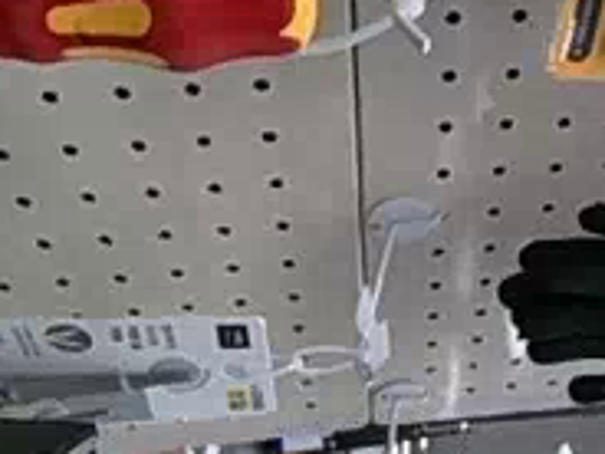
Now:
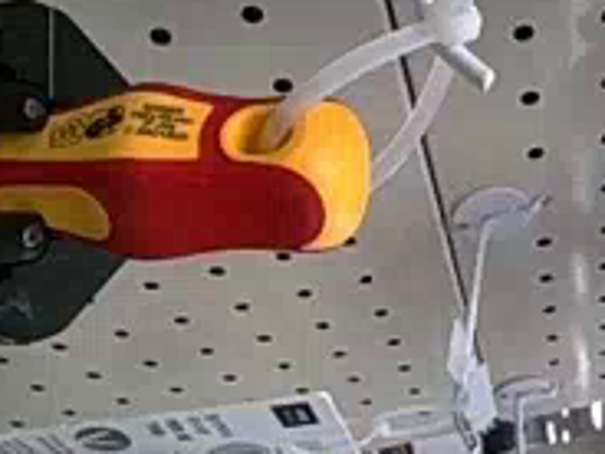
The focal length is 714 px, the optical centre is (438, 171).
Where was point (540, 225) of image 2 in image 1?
[437, 236]
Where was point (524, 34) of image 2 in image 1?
[449, 77]
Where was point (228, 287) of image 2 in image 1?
[171, 252]
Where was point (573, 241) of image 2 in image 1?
[461, 255]
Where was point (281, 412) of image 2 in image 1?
[222, 332]
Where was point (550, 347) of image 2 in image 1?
[429, 353]
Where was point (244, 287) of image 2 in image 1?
[185, 254]
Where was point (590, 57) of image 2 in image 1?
[493, 103]
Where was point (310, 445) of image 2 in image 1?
[235, 371]
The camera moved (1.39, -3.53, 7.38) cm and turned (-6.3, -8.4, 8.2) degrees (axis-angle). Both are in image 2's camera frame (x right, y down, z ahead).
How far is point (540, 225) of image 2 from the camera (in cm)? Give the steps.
In image 1: (437, 236)
Lens distortion: small
Corrected for the turn = (437, 236) rotated by (6.3, 8.4, -8.2) degrees = (546, 150)
Parallax in y = 150 - 225 = -75 px
Pixels from centre = 150 - 171 = -21 px
Depth = (focal length * move down - pixels from centre * move ahead) / parallax = (714 * (-3.53) - (-21) * 7.38) / (-75) = (-2520.42 - (-154.98)) / (-75) = -2365.44 / (-75) = 31.5 cm
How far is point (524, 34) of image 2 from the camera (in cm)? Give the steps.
In image 1: (449, 77)
Lens distortion: small
Corrected for the turn = (449, 77) rotated by (6.3, 8.4, -8.2) degrees = (536, -14)
Parallax in y = -14 - 34 = -48 px
Pixels from centre = -14 - 171 = -185 px
Depth = (focal length * move down - pixels from centre * move ahead) / parallax = (714 * (-3.53) - (-185) * 7.38) / (-48) = (-2520.42 - (-1365.3)) / (-48) = -1155.12 / (-48) = 24.1 cm
